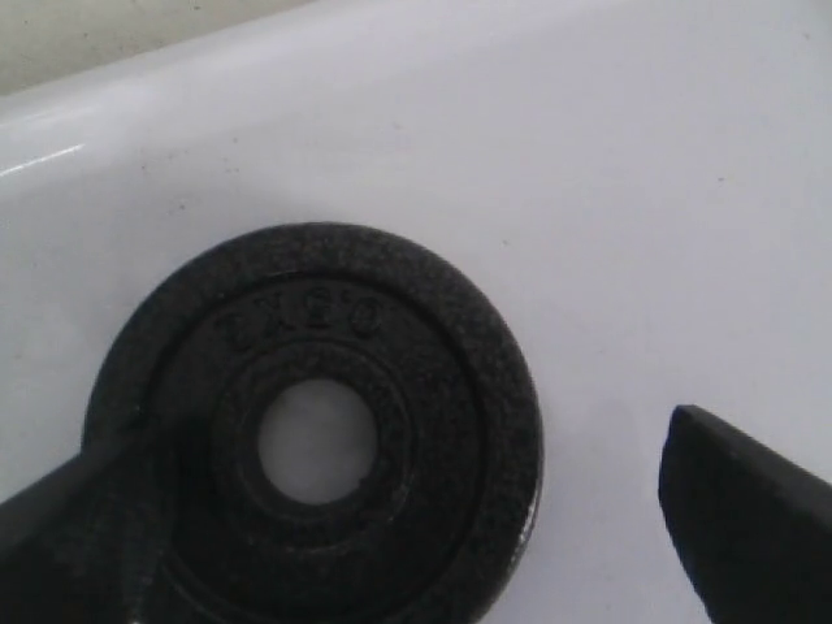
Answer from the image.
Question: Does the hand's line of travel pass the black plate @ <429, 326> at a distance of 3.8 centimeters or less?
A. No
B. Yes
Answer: B

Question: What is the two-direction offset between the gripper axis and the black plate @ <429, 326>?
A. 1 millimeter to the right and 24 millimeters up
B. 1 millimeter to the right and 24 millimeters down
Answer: A

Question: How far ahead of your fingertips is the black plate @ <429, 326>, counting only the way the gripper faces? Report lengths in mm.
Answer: 8 millimeters

